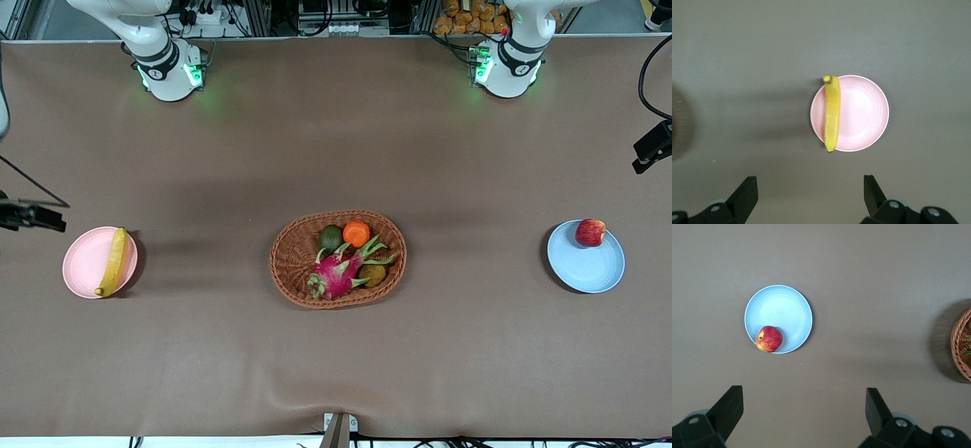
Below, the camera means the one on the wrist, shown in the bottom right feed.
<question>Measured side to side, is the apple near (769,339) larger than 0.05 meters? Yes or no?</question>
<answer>yes</answer>
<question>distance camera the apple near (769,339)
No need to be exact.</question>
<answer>The camera is 0.57 meters from the apple near (769,339).</answer>
